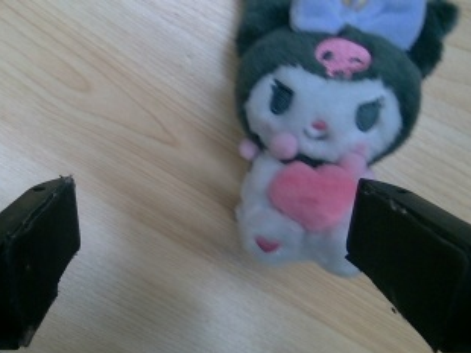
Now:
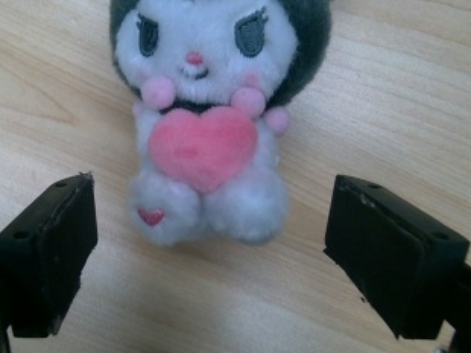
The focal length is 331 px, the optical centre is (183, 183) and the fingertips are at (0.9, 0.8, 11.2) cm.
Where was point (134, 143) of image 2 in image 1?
[234, 175]
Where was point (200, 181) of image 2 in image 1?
[313, 223]
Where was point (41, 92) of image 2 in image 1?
[151, 115]
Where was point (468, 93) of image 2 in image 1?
out of view
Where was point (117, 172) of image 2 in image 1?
[206, 194]
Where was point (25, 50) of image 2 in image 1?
[142, 77]
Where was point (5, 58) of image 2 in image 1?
[123, 81]
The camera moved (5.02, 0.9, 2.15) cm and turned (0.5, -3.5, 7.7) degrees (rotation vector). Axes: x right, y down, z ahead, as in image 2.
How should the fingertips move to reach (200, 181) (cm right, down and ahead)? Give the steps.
Same point in image 1: (313, 223)
Lens distortion: small
Corrected for the turn = (313, 223) rotated by (-0.5, 3.5, -7.7) degrees = (342, 207)
Shift in x = 342 - 200 = 142 px
Pixels from centre = 342 - 183 = 159 px
Depth = (focal length * move right - pixels from centre * move ahead) / shift = (331 * 5.02 - 159 * 2.15) / 142 = (1661.62 - 341.85) / 142 = 1319.77 / 142 = 9.3 cm
Right of the camera = (x - centre x) * depth / focal length = (200 - 183) * 9.3 / 331 = 0.5 cm
Down from the camera = (y - centre y) * depth / focal length = (181 - 183) * 9.3 / 331 = -0.1 cm
Offset = (right, down, depth) - fingertips = (0.5, -0.1, 9.3) - (0.9, 0.8, 11.2) = (-0.4, -0.9, -1.9) cm
Between the fingers? maybe
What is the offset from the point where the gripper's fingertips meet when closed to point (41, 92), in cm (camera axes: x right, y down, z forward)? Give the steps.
Same point in image 1: (151, 115)
Lens distortion: small
Corrected for the turn = (151, 115) rotated by (-0.5, 3.5, -7.7) degrees = (163, 122)
Shift in x = 163 - 41 = 122 px
Pixels from centre = 163 - 183 = -20 px
Depth = (focal length * move right - pixels from centre * move ahead) / shift = (331 * 5.02 - (-20) * 2.15) / 122 = (1661.62 - (-43)) / 122 = 1704.62 / 122 = 14.0 cm
Right of the camera = (x - centre x) * depth / focal length = (41 - 183) * 14.0 / 331 = -6.0 cm
Down from the camera = (y - centre y) * depth / focal length = (92 - 183) * 14.0 / 331 = -3.8 cm
Offset = (right, down, depth) - fingertips = (-6.0, -3.8, 14.0) - (0.9, 0.8, 11.2) = (-6.9, -4.6, 2.8) cm
Between the fingers? no
